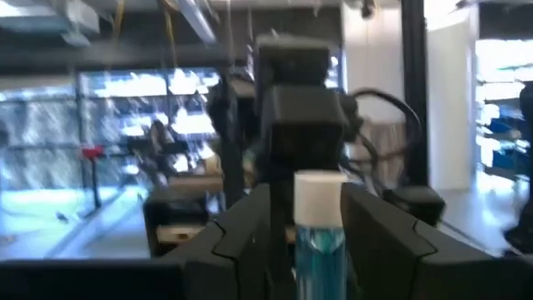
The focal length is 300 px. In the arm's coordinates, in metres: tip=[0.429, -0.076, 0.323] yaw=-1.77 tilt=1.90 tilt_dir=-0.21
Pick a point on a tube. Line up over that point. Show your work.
Tube: pixel (317, 226)
Spot straight below the gripper: (309, 233)
Gap right in the picture ≈ 0.003 m
Gap up in the picture ≈ 0.004 m
Picture right, in the arm's axes = (cos(yaw), sin(yaw)) = (cos(-1.77), sin(-1.77)) = (-0.198, -0.980)
Picture up, in the arm's axes = (-sin(yaw), cos(yaw)) = (0.980, -0.198)
Move = gap right × picture right + gap up × picture up = 0.003 × (-0.198, -0.980) + 0.004 × (0.980, -0.198) = (0.003, -0.004) m
Goal = tip + move = (0.429, -0.076) + (0.003, -0.004) = (0.432, -0.080) m
Distance to move = √(0.003² + (-0.004)²) = 0.005 m
Lined up before the move (within 0.02 m)? 0.005 < 0.02, so yes
